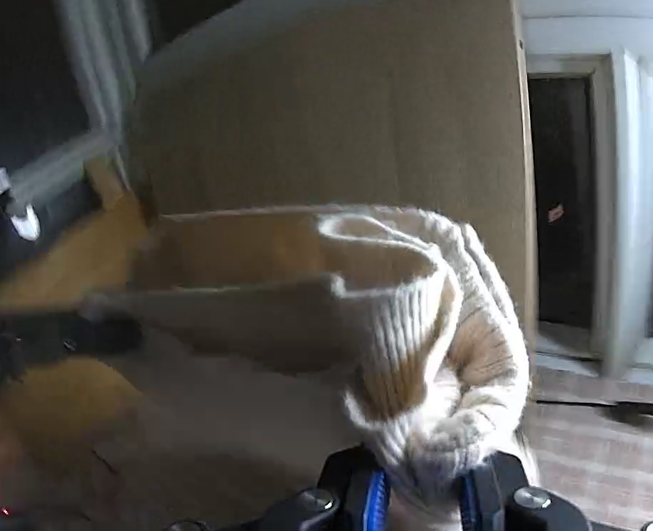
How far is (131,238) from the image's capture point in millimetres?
660

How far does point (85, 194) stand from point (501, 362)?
68.6 centimetres

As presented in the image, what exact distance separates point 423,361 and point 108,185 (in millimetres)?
672

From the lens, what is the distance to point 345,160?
0.36 m

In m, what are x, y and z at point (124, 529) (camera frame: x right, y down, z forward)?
(-0.214, 0.244, 0.339)

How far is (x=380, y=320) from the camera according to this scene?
0.10 meters

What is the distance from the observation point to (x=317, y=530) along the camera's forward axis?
7.0 cm

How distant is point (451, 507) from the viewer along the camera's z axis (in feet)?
0.29

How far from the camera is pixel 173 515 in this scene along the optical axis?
33.5 cm

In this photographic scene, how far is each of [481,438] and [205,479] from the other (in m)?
0.35

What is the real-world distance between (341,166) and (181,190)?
0.921 ft

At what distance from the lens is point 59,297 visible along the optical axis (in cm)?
57.8

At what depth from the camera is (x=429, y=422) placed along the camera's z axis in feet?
0.32

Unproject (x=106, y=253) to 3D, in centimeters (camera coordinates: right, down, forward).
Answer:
(-35.3, -2.6, 63.3)

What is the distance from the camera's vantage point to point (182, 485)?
36.2cm

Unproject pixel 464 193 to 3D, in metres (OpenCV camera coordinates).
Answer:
(0.100, -0.054, 0.307)
